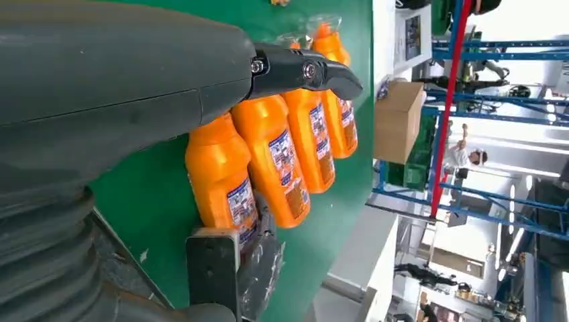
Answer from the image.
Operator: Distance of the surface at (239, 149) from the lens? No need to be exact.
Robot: 34cm.
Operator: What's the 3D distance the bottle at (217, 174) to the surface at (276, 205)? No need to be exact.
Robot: 15cm.
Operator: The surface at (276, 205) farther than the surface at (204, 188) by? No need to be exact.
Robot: 11cm.
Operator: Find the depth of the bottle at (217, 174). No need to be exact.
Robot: 33cm.
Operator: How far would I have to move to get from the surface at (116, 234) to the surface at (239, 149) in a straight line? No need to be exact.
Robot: 16cm.
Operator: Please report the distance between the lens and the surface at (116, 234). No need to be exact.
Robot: 30cm.
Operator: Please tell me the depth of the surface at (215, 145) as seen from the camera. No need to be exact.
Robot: 33cm.
